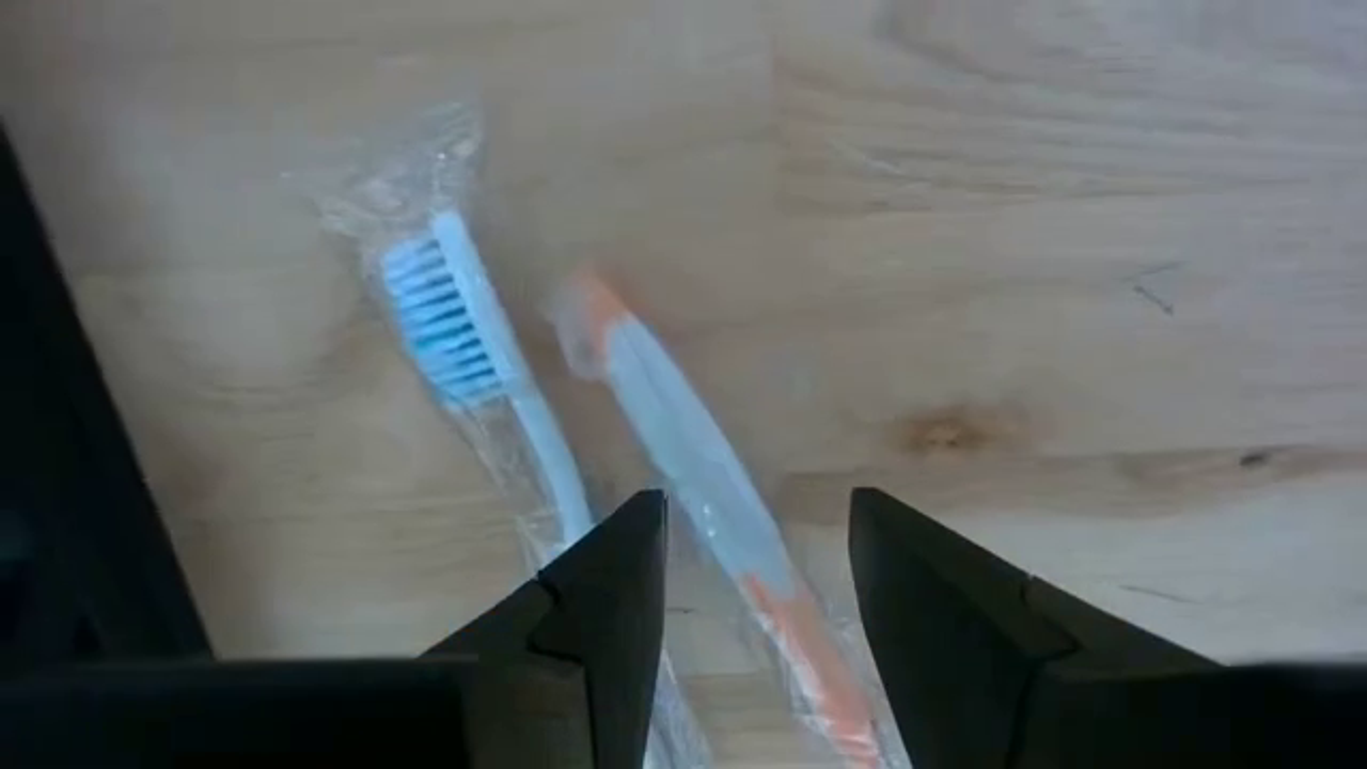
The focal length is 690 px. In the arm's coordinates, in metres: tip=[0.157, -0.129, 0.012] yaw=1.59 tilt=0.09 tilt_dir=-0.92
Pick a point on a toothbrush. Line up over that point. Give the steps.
Toothbrush: at (690, 449)
Going straight down, the gripper lands at: (752, 444)
Error right in the image ~ -0.012 m
Error up in the image ~ -0.001 m
Image right, in the arm's axes = (cos(yaw), sin(yaw)) = (cos(1.59), sin(1.59)) = (-0.019, 1.000)
Image up, in the arm's axes = (-sin(yaw), cos(yaw)) = (-1.000, -0.019)
Move = error right * image right + error up * image up = -0.012 * (-0.019, 1.000) + (-0.001) * (-1.000, -0.019) = (0.001, -0.012) m
New position = tip + move = (0.157, -0.129) + (0.001, -0.012) = (0.158, -0.141) m
Length of the move = sqrt(0.001**2 + (-0.012)**2) = 0.012 m
Already lined up (within 0.02 m)? 0.012 < 0.02, so yes
